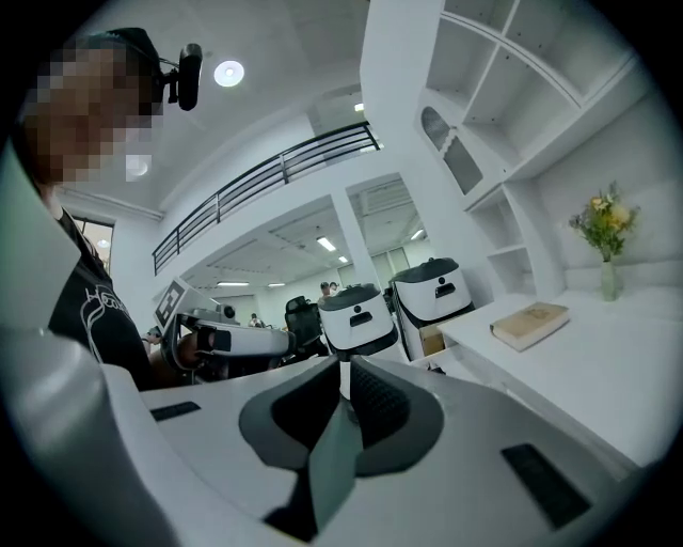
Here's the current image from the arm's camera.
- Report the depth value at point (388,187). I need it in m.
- 2.629 m.
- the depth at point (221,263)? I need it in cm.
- 322.8 cm.
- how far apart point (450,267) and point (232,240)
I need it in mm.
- 2932 mm.
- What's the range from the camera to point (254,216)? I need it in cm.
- 220.1 cm.
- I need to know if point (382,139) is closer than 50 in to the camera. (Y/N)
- N.
